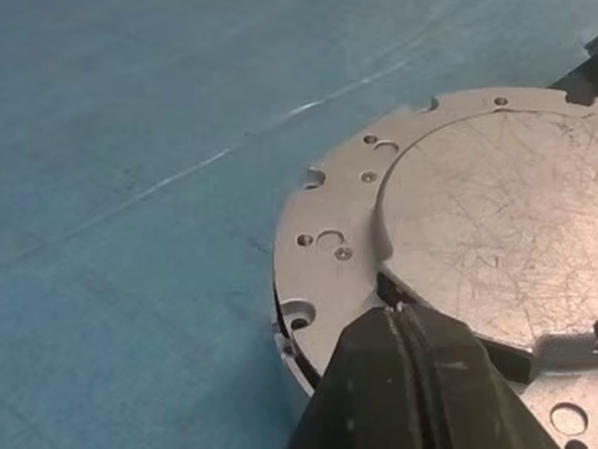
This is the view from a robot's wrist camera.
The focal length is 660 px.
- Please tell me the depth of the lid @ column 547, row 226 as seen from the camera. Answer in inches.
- Around 4.5 inches
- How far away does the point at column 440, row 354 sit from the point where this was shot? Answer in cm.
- Around 7.6 centimetres
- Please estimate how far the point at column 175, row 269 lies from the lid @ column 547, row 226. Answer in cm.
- Around 9.8 centimetres
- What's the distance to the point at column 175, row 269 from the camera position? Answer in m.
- Around 0.174 metres
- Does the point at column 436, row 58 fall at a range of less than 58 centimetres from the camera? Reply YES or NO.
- YES
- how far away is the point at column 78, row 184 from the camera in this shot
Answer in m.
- Around 0.206 metres
